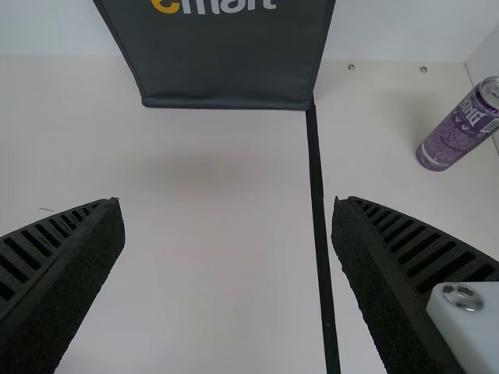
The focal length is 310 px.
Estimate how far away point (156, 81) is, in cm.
49.0
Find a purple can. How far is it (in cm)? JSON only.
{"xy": [459, 131], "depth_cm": 41.0}
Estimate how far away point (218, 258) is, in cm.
43.1
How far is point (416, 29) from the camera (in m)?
0.540
